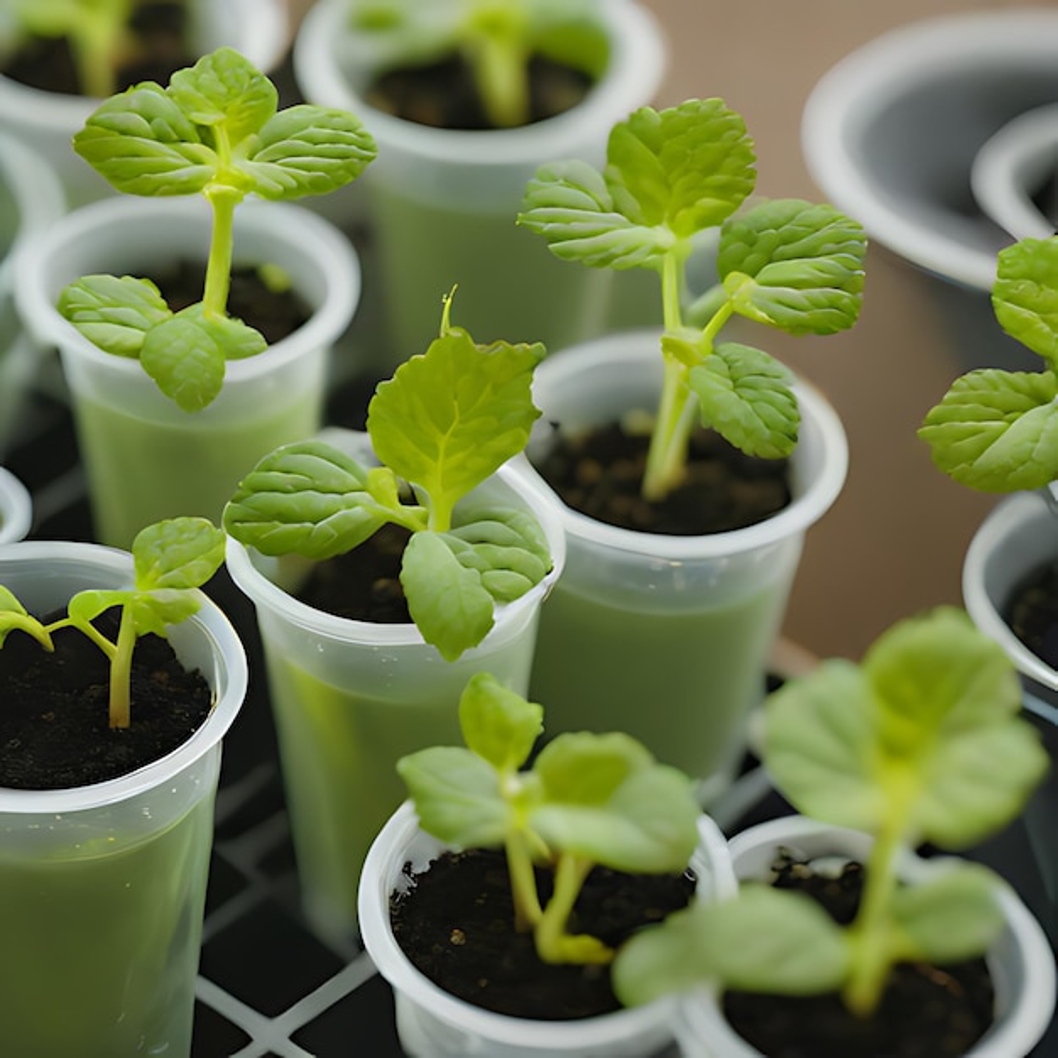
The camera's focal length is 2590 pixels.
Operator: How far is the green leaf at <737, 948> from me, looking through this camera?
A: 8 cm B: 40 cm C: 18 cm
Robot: B
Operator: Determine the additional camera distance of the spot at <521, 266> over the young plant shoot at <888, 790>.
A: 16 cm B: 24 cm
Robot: B
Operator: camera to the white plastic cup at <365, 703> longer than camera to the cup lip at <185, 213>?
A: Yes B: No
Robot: B
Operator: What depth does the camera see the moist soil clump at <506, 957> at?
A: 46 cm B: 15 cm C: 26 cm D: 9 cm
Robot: A
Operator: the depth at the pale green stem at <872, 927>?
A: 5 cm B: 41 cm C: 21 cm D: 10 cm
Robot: B
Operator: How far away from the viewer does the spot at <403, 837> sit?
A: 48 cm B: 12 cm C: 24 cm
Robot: A
